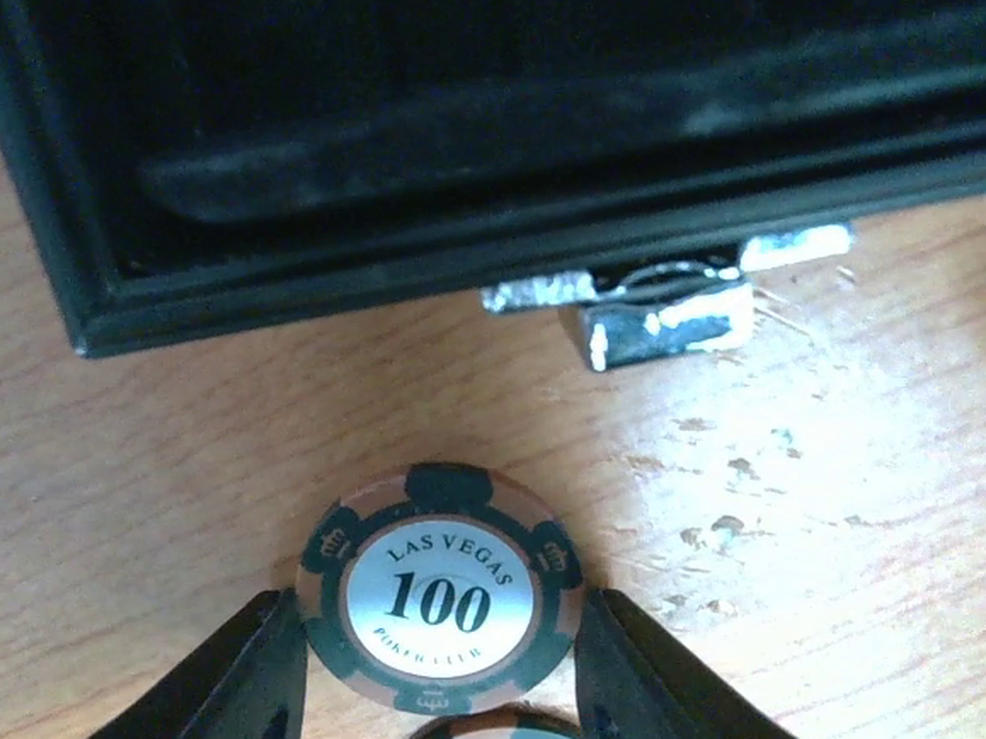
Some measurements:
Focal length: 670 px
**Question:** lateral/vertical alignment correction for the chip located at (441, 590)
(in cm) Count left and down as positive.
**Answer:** 0.0, -0.9

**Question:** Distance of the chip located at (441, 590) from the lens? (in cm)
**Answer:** 9.0

